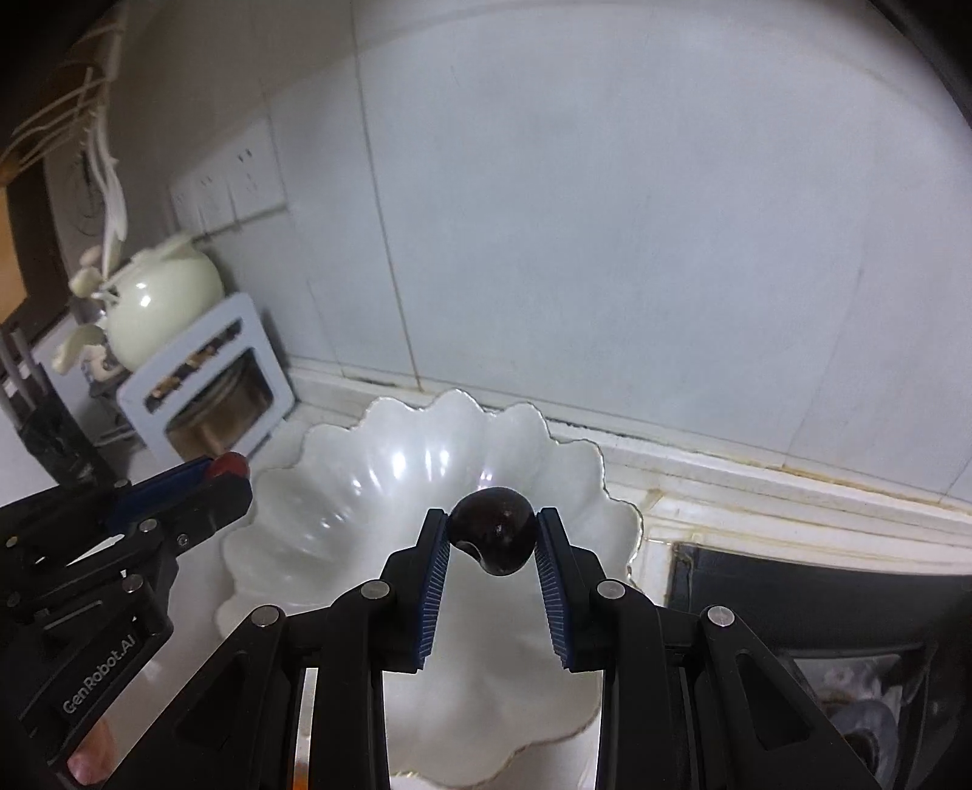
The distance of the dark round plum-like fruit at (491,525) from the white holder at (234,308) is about 36.5 cm.
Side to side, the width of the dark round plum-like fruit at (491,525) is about 2.8 cm.
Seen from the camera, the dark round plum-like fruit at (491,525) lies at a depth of 10.9 cm.
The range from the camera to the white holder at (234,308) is 31.2 cm.
